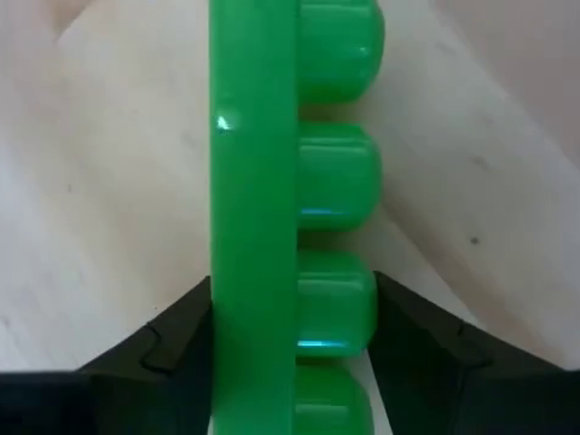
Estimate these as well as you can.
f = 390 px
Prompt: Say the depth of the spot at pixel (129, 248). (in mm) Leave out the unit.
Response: 122

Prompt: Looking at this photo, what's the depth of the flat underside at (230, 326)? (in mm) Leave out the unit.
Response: 84

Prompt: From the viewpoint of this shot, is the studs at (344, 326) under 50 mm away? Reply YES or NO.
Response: NO.

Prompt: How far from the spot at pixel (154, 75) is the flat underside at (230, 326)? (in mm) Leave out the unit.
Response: 83

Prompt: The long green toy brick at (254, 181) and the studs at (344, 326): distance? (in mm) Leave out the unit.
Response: 39

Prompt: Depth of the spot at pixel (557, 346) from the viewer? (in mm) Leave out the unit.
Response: 112

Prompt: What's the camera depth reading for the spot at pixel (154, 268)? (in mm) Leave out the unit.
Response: 121

